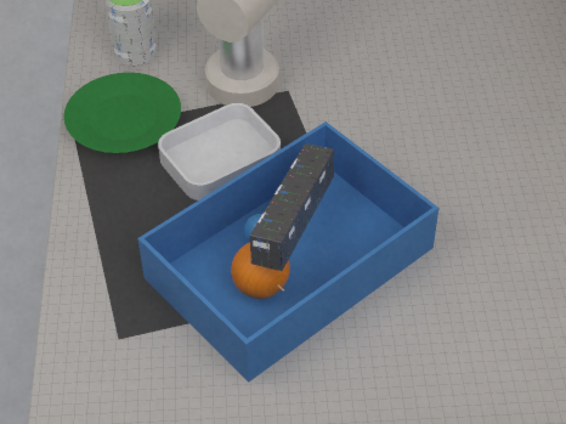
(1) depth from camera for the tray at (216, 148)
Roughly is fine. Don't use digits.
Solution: One hundred fifty-one centimetres
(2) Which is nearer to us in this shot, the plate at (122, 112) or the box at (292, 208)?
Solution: The box
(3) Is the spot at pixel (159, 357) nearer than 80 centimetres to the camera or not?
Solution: No
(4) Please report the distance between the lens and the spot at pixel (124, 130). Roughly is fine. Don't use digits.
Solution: One hundred fifty-three centimetres
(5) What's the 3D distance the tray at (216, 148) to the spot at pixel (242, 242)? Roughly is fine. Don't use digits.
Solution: Seventeen centimetres
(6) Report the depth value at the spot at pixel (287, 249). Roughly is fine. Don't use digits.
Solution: One hundred twenty-seven centimetres
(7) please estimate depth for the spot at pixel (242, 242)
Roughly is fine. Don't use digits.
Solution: One hundred forty centimetres
